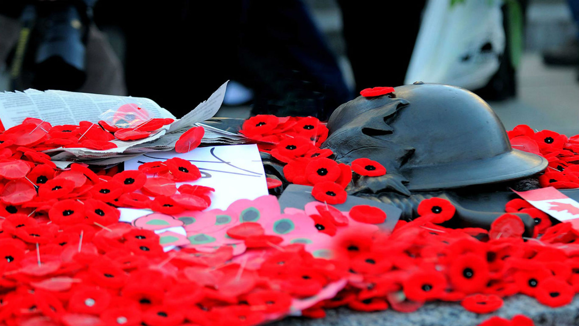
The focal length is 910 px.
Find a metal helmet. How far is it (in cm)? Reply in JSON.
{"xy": [429, 137], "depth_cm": 122.0}
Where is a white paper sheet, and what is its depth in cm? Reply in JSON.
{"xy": [220, 171], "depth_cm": 124.1}
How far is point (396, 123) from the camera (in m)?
1.245
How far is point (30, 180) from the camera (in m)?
1.197
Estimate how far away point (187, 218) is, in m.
1.137
